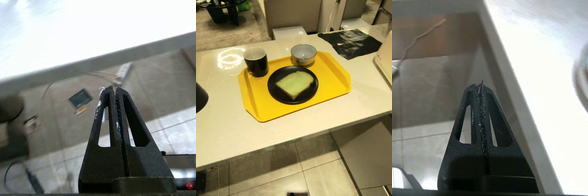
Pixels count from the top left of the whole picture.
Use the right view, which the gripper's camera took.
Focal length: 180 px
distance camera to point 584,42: 13 inches
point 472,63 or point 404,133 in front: Point 472,63
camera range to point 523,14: 14 inches
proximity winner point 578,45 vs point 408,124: Point 578,45
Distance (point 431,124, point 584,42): 36 inches
